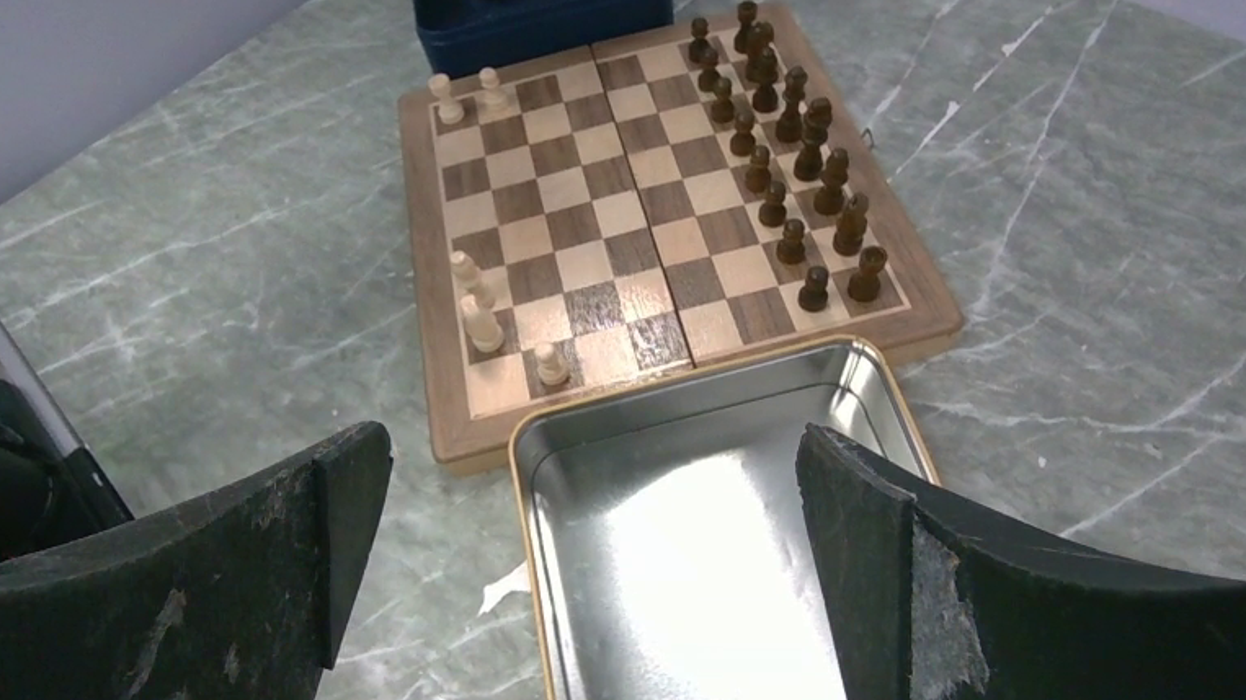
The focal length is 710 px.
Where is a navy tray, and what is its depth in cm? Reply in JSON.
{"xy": [593, 4], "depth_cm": 48.6}
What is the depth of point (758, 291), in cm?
39.2
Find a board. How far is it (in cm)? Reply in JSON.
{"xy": [578, 186], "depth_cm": 44.3}
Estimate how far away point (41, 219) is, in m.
0.524
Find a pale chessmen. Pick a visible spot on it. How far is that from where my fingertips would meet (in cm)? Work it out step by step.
Where the fingertips would meet: pixel (591, 445), depth: about 14.9 cm
Pale chessmen: pixel (440, 85), depth: about 46.0 cm
Ahead = object depth - fingertip depth = 46.0 - 14.9 = 31.1 cm
Right of the fingertips: about -11.1 cm
Down from the fingertips: about -19.5 cm
Distance = sqrt(ahead^2 + right^2 + down^2) = sqrt(31.1^2 + (-11.1)^2 + (-19.5)^2) = 38.3 cm
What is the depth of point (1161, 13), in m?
0.495
